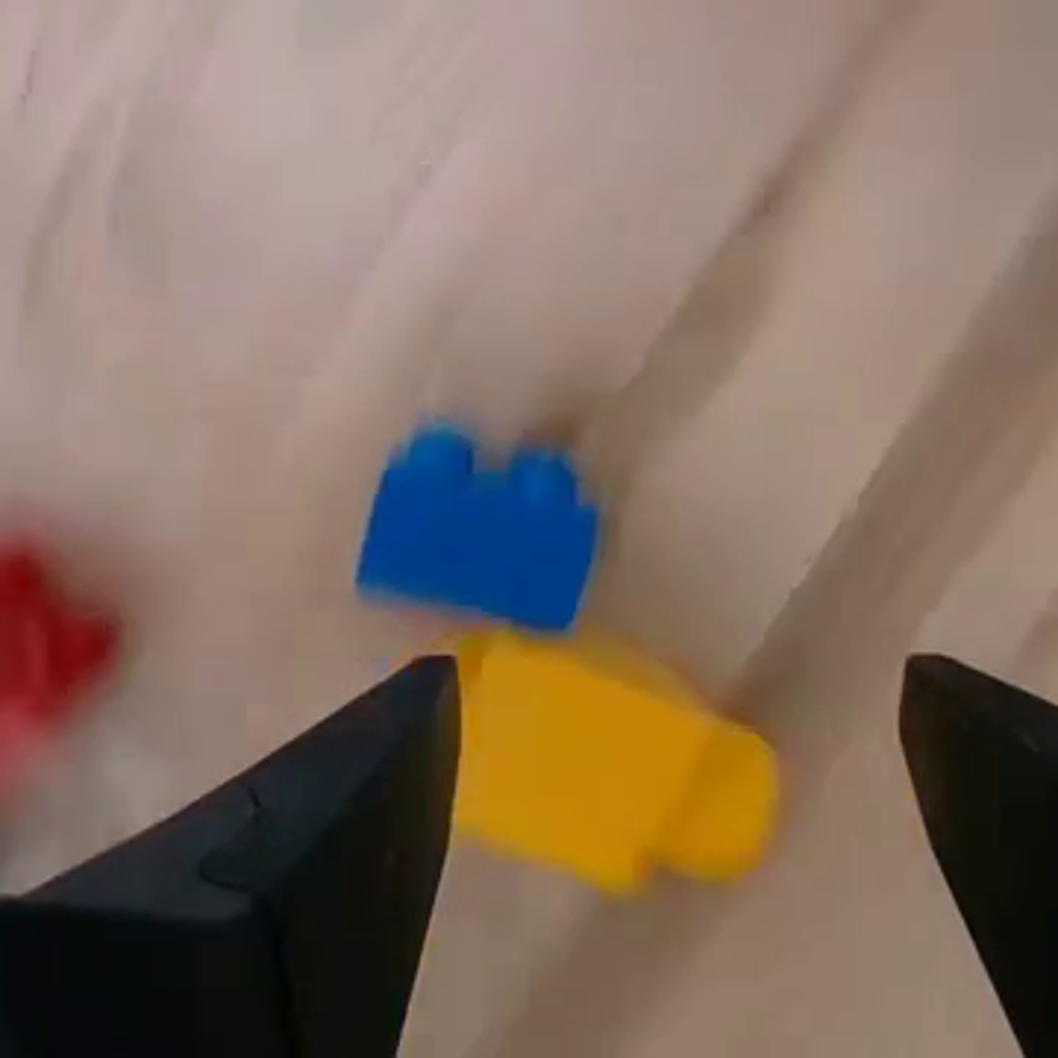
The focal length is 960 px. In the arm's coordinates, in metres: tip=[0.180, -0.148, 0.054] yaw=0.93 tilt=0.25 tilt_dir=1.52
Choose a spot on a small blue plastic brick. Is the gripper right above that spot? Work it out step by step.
Small blue plastic brick: at (480, 530)
Spot straight below the gripper: (571, 574)
Offset right in the picture ~ -0.019 m
Offset up in the picture ~ 0.015 m
Picture right, in the arm's axes = (cos(yaw), sin(yaw)) = (cos(0.93), sin(0.93)) = (0.598, 0.802)
Picture up, in the arm's axes = (-sin(yaw), cos(yaw)) = (-0.802, 0.598)
Move = offset right * picture right + offset up * picture up = -0.019 * (0.598, 0.802) + 0.015 * (-0.802, 0.598) = (-0.023, -0.006) m
Target = tip + move = (0.180, -0.148) + (-0.023, -0.006) = (0.157, -0.154) m
Distance to move = sqrt((-0.023)**2 + (-0.006)**2) = 0.024 m
Lined up (within 0.02 m)? 0.024 >= 0.02, so no
